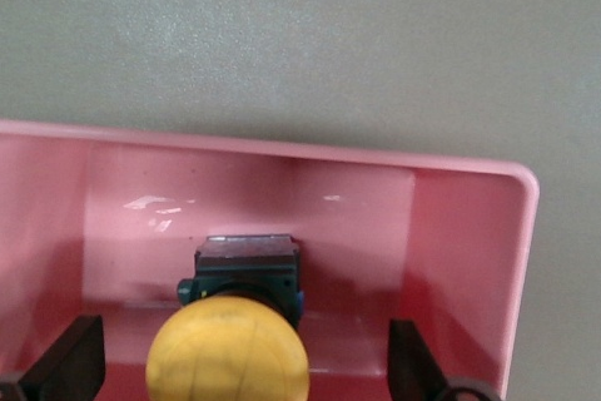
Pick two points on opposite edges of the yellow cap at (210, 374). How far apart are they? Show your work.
Real size ~ 3.8 cm
Endpoints: (145, 374), (308, 374)
Apparent size = 308 - 145 = 163 px
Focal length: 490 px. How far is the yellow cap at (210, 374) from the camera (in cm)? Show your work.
Distance = focal length * real size / apparent size = 490 * 3.8 / 163 = 11.4 cm
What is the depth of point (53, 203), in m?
0.158
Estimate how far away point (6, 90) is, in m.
0.179
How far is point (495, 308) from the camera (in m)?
0.134
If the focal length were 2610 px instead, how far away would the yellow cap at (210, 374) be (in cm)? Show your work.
Distance = focal length * real size / apparent size = 2610 * 3.8 / 163 = 60.8 cm
